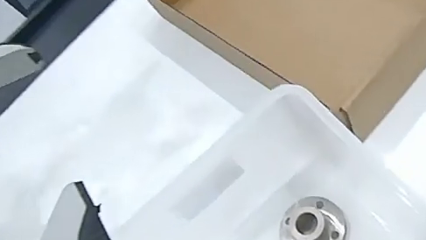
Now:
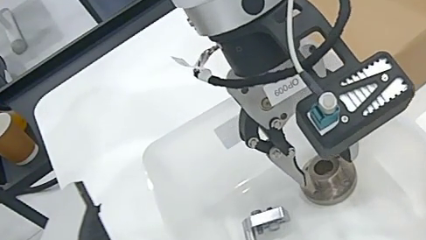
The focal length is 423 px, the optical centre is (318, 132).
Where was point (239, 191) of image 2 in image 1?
out of view
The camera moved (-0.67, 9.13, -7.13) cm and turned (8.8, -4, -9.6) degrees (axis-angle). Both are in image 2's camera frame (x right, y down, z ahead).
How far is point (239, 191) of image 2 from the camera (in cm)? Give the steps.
In image 1: out of view, so can't triangulate
Depth by eye ≈ 41.6 cm
